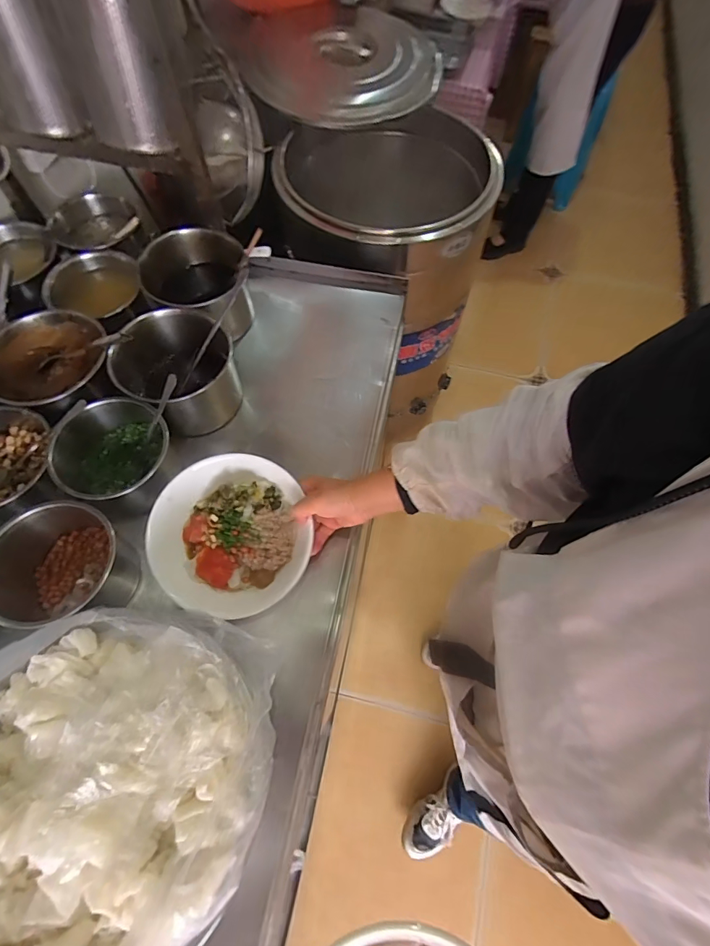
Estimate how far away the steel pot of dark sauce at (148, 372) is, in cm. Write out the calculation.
Edges: (107, 372), (238, 372)
Physical span: about 18.5 cm
Span in the image = 238 - 107 = 131 px
Focal length: about 420 px
Distance from the camera = focal length * physical span / span in the image = 420 * 18.5 / 131 = 59.3 cm
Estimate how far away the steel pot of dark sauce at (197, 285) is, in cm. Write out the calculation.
Edges: (141, 287), (247, 288)
Physical span: about 16.6 cm
Span in the image = sqrt((247 - 141)^2 + (288 - 287)^2) = 106 px
Distance from the camera = focal length * physical span / span in the image = 420 * 16.6 / 106 = 65.8 cm
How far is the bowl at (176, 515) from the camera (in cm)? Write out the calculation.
Edges: (144, 537), (313, 537)
Physical span: about 20.5 cm
Span in the image = 313 - 144 = 169 px
Distance from the camera = focal length * physical span / span in the image = 420 * 20.5 / 169 = 50.9 cm
